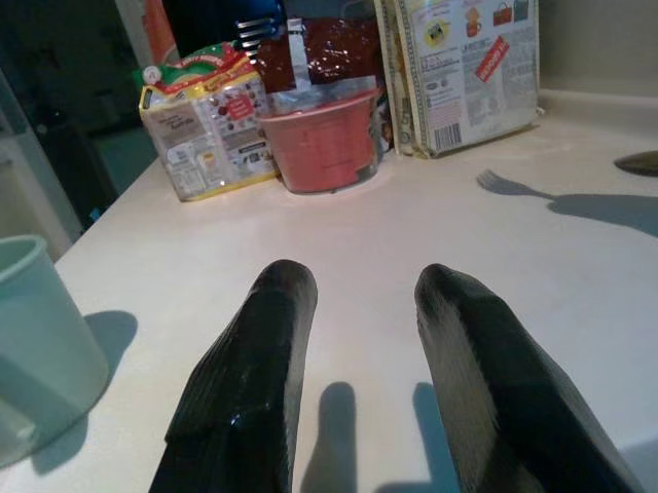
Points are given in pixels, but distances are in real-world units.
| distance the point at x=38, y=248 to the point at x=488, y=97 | 41.4 cm |
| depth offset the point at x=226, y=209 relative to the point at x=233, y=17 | -11.3 cm |
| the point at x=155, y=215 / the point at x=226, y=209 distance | 9.9 cm |
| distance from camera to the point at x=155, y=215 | 49.2 cm |
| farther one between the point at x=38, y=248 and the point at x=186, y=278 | the point at x=186, y=278 |
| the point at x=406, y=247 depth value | 28.9 cm |
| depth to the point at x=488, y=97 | 43.3 cm |
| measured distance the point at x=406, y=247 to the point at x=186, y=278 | 16.8 cm |
